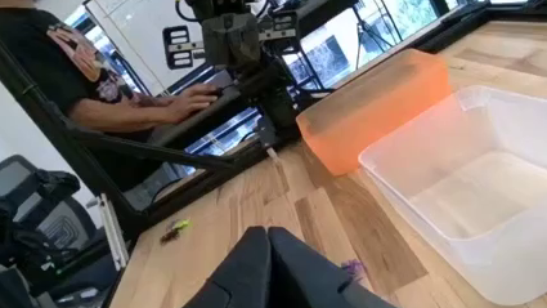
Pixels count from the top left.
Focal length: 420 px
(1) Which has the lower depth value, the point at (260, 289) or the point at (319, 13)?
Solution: The point at (260, 289).
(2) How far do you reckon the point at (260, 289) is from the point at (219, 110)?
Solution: 112.0cm.
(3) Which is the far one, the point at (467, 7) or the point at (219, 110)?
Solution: The point at (219, 110).
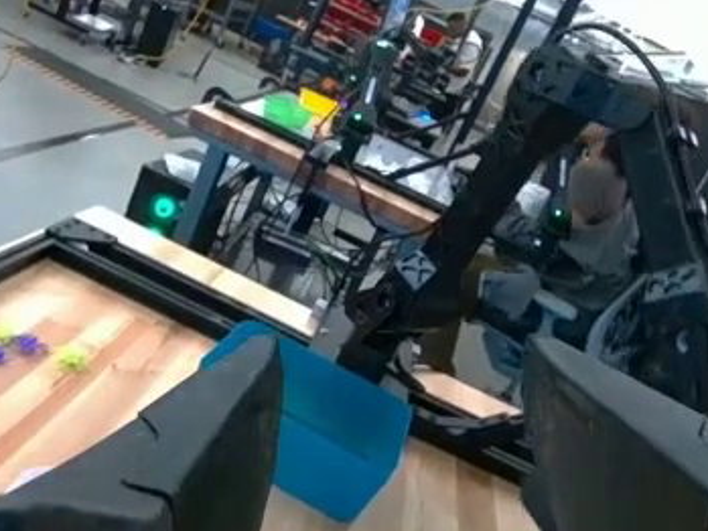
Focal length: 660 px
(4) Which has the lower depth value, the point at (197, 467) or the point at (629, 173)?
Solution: The point at (197, 467).
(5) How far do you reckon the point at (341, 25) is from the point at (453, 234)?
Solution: 313.2cm.
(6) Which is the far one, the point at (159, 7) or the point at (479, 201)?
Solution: The point at (159, 7).
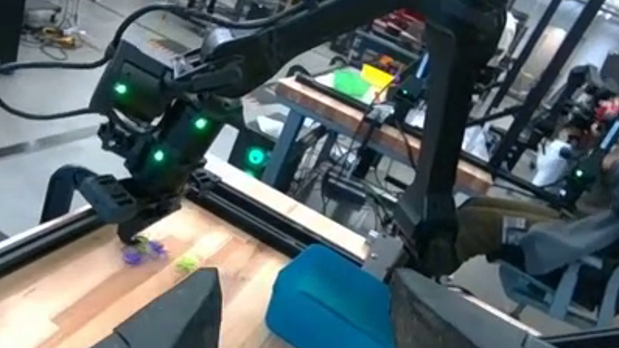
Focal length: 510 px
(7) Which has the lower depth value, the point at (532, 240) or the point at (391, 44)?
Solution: The point at (532, 240).
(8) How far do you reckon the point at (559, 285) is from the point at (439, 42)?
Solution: 171.3cm.
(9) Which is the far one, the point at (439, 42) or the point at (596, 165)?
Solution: The point at (596, 165).
